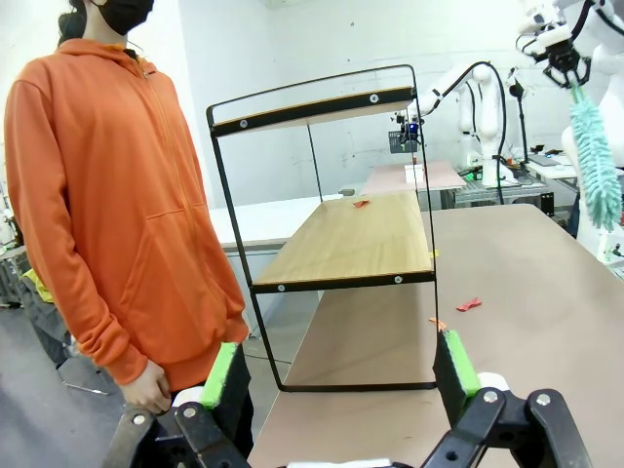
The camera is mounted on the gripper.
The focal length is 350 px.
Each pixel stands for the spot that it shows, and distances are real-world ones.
Operator: What's the distance between the spot at (532, 137) and the spot at (88, 99)?
Robot: Approximately 3.765 m.
Operator: From the camera's point of view, which is nearer: the spot at (497, 145) or the shelf at (341, 239)?
Robot: The shelf at (341, 239) is nearer.
Operator: Estimate depth: the spot at (331, 328).
Robot: Roughly 0.568 m.
Operator: Measure how much further back the spot at (419, 68) is relative to the spot at (348, 411).
Robot: It's 2.720 m farther away.
